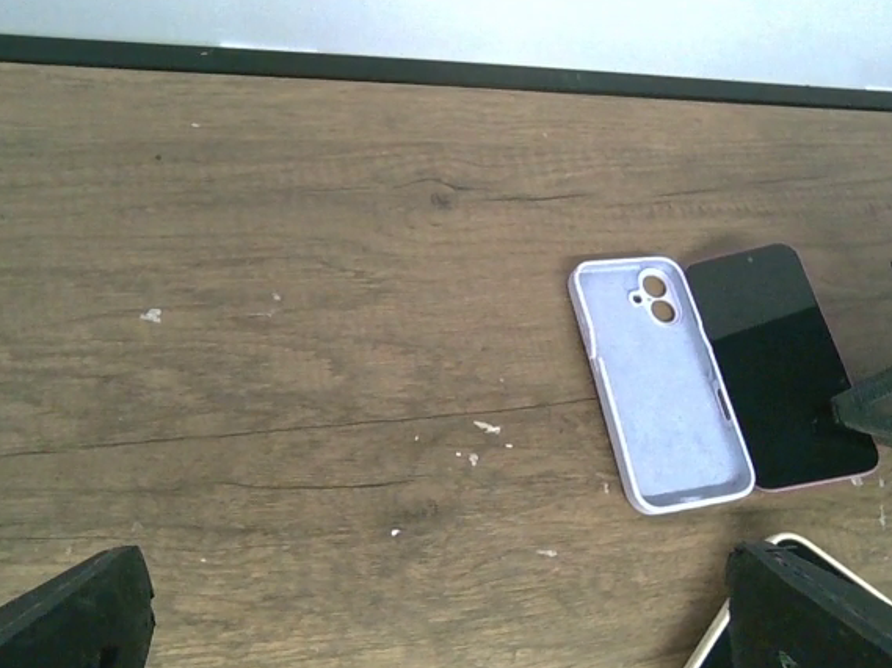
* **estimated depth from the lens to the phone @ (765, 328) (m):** 0.385
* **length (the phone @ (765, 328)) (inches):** 5.9
